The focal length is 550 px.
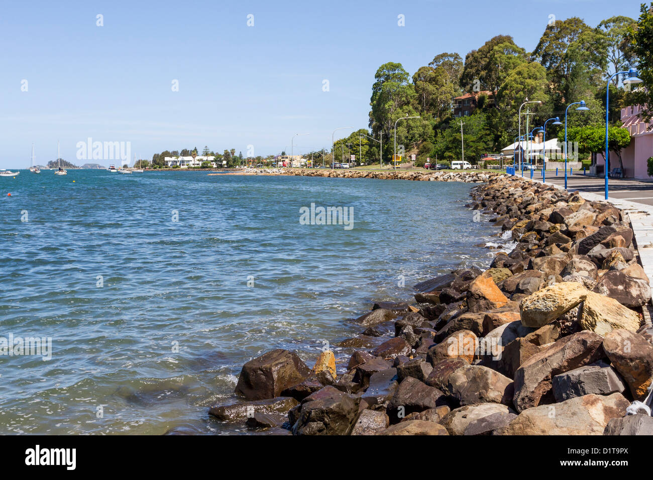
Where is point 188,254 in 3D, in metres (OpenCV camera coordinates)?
(-5.50, 0.59, 21.80)

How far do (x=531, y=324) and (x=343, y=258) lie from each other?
13.6 metres

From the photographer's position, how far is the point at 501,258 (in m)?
15.5

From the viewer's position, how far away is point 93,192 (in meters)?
74.0

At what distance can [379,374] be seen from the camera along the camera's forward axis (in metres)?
8.58

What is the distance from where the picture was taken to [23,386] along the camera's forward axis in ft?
29.1

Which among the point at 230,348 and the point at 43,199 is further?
the point at 43,199

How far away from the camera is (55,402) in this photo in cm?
830

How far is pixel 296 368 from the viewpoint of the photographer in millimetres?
8578

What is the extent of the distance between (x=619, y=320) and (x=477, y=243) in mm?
16613

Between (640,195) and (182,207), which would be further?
(182,207)

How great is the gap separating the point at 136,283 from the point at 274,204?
1403 inches

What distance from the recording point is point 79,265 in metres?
19.2

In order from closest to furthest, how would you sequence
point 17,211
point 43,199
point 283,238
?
1. point 283,238
2. point 17,211
3. point 43,199

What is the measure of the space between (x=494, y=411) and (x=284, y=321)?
6971mm

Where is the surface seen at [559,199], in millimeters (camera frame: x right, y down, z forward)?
(11782, -2042, 27594)

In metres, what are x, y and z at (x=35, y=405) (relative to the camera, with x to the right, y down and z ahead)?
(-4.37, 2.49, 8.21)

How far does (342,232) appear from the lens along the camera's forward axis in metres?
29.5

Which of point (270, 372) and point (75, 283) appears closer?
point (270, 372)

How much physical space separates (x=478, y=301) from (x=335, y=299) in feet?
15.8

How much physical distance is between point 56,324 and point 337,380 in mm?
7065

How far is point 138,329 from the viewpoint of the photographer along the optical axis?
1186cm

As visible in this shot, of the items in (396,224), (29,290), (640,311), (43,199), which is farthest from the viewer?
(43,199)
